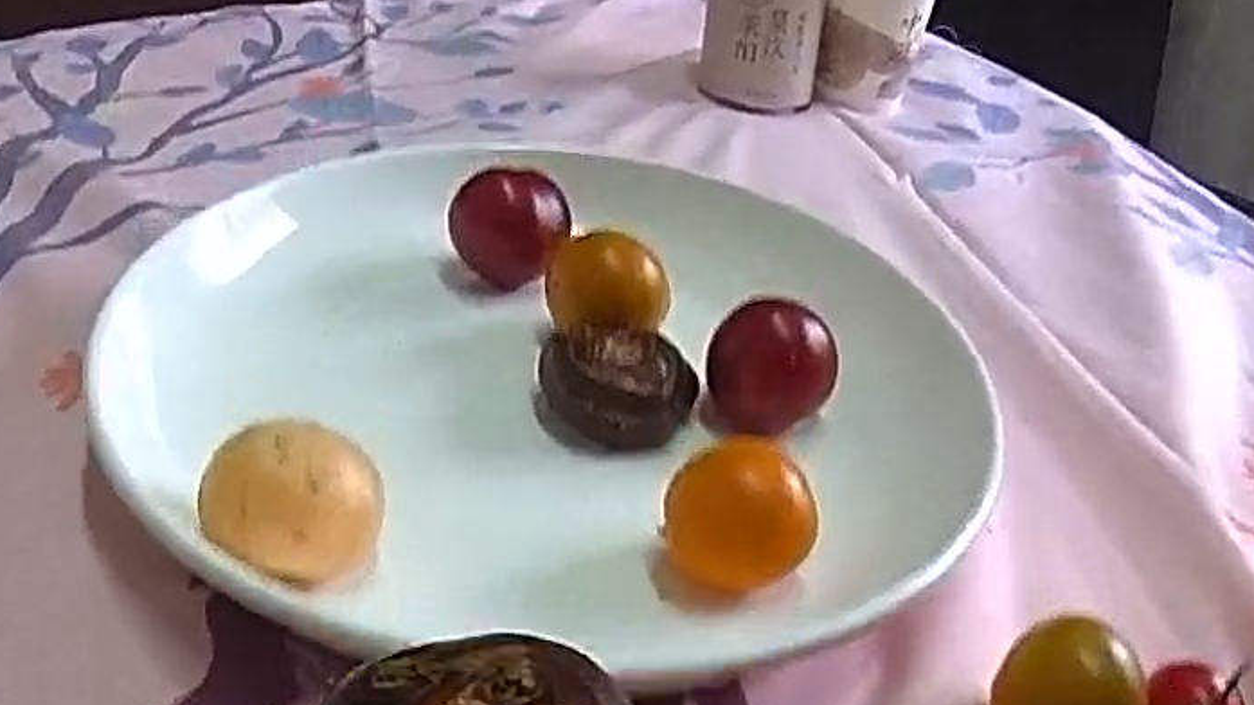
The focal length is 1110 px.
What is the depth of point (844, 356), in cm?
33.9
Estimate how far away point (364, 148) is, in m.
0.496
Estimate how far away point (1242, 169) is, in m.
1.368
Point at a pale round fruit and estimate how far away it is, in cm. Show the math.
Pixel: (288, 499)
Edge pixels: (215, 454), (374, 545)
Apparent size = sqrt((374 - 215)^2 + (545 - 454)^2) = 183 px
Actual size ≈ 4.1 cm
Depth = focal length * actual size / apparent size = 1110 * 4.1 / 183 = 24.9 cm
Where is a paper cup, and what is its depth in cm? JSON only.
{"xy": [877, 4], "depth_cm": 53.0}
